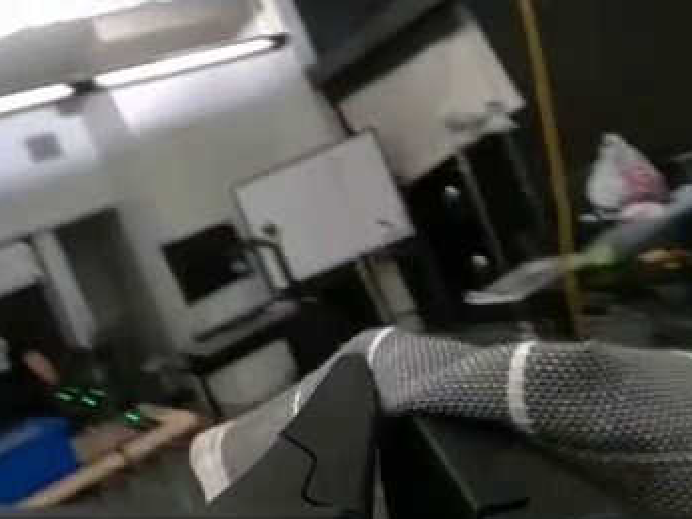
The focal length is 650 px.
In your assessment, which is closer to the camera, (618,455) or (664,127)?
(618,455)

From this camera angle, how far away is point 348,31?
13.330 feet

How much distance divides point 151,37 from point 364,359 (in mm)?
3922

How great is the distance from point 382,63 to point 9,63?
83.39 inches

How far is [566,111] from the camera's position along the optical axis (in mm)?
3304

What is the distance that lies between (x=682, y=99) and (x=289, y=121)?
215.0 cm

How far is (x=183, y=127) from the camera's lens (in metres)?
3.726

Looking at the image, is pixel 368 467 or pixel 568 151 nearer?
pixel 368 467

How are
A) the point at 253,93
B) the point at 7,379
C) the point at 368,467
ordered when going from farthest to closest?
the point at 253,93 > the point at 7,379 > the point at 368,467

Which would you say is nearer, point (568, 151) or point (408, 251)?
point (568, 151)

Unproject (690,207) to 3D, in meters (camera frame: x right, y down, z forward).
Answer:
(1.309, -0.198, 2.549)

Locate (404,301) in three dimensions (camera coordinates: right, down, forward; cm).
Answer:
(37.3, 27.8, 429.7)

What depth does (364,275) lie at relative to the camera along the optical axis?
4233 millimetres

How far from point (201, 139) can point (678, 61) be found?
8.022ft

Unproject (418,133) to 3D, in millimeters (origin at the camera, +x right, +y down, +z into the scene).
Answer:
(433, -770, 4018)

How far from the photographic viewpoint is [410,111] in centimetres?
400.7

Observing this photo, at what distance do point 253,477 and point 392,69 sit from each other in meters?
4.124

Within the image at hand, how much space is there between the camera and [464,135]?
12.515 feet

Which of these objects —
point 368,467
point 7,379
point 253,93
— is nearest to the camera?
point 368,467

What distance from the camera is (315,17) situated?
4181mm

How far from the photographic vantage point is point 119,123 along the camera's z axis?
11.669ft

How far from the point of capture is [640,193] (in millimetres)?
2973

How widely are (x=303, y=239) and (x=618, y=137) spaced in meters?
1.799
